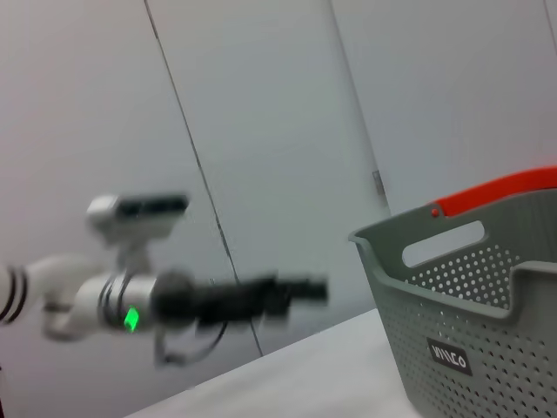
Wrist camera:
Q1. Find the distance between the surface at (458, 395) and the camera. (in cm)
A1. 43.9

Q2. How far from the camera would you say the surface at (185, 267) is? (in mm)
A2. 899

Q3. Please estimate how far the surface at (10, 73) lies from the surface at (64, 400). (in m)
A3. 0.532

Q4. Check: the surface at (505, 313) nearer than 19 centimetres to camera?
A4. No

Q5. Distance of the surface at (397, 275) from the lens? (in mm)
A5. 609

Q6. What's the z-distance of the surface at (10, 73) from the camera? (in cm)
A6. 83.9

